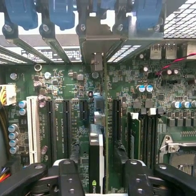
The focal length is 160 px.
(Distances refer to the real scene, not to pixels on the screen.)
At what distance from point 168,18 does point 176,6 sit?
22 mm

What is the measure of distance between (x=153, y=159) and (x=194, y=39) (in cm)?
14.8

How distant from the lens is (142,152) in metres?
0.210

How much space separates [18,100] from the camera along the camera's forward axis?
19.3 cm

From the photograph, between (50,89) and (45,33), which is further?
(50,89)

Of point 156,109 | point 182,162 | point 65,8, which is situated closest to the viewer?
point 65,8

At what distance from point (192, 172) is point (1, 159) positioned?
0.247 m

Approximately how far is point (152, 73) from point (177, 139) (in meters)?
0.094

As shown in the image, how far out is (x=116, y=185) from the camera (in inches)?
8.38

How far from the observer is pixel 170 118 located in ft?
0.685

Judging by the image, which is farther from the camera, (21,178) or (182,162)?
(182,162)

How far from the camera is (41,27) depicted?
0.280ft

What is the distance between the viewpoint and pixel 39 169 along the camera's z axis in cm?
9.2

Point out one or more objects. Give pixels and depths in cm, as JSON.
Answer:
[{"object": "empty processor socket", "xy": [188, 153], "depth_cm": 21.4}]

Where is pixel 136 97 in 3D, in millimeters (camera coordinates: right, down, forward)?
(48, 0, 204)

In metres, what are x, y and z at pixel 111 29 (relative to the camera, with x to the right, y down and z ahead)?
(0.007, -0.038, 0.089)

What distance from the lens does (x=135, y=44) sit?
0.102 meters

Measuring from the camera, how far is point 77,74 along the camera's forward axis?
197 mm
